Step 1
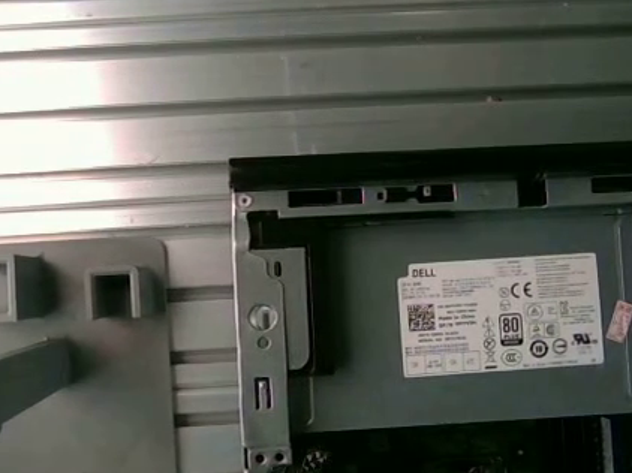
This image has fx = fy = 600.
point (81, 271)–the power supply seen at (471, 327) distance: 24.4 cm
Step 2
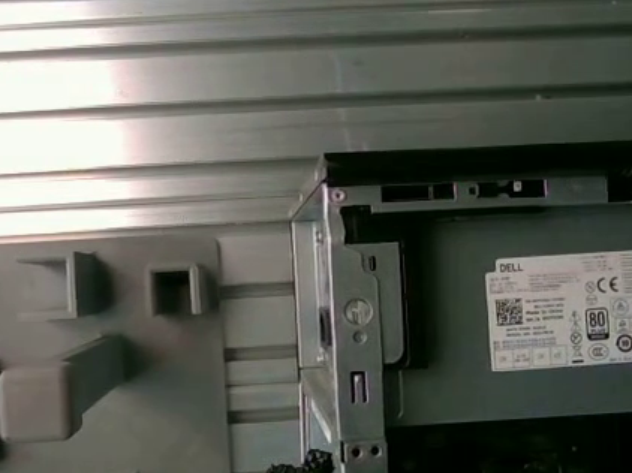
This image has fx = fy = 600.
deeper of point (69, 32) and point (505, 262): point (69, 32)
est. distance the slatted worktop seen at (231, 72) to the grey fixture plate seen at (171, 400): 21.3 cm
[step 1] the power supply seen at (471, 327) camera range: 22.9 cm
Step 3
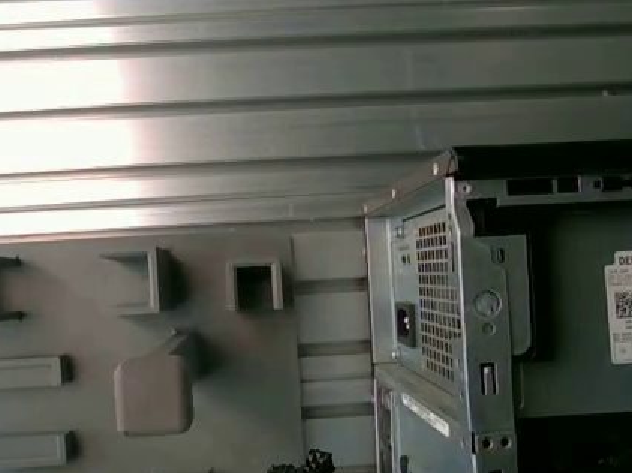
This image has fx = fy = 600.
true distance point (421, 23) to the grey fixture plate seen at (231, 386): 26.6 cm
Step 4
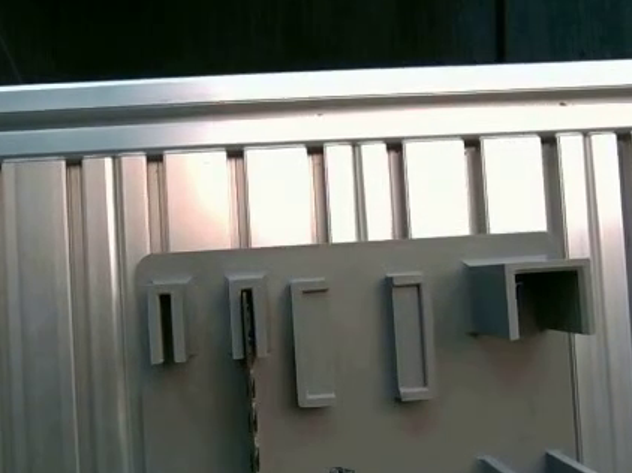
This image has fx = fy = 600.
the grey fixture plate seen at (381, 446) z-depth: 28.5 cm
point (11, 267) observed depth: 27.5 cm
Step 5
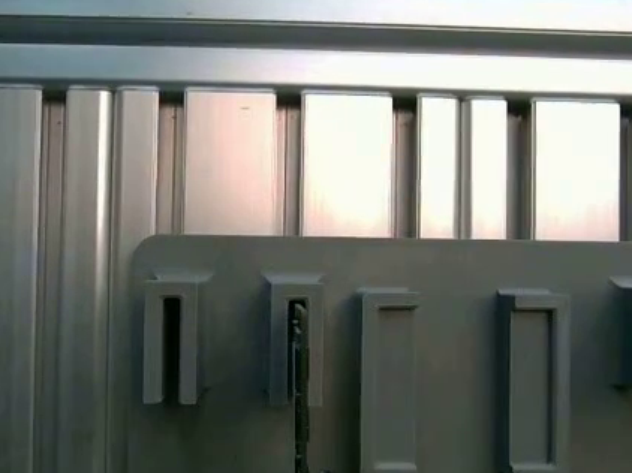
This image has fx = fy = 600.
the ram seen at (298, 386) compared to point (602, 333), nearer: the ram seen at (298, 386)
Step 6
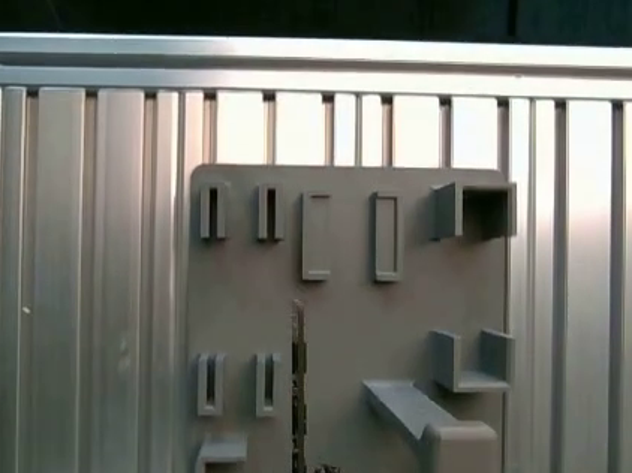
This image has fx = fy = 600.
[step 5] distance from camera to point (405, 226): 20.7 cm
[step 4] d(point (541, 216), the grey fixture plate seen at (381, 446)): 14.0 cm
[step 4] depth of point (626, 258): 31.6 cm
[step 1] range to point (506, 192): 22.4 cm
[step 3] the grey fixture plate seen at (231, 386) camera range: 36.6 cm
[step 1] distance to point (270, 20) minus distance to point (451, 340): 16.3 cm
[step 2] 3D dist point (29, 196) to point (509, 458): 34.2 cm
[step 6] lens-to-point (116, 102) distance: 38.6 cm
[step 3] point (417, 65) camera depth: 40.0 cm
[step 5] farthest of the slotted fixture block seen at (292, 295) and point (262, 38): point (262, 38)
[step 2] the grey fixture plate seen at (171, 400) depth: 36.1 cm
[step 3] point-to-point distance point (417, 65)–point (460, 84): 3.1 cm
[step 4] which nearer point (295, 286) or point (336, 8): point (295, 286)
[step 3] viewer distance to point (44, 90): 37.1 cm
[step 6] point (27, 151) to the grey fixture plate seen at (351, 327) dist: 24.5 cm
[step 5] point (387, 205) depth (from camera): 20.4 cm
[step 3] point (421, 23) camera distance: 40.2 cm
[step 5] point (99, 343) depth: 19.0 cm
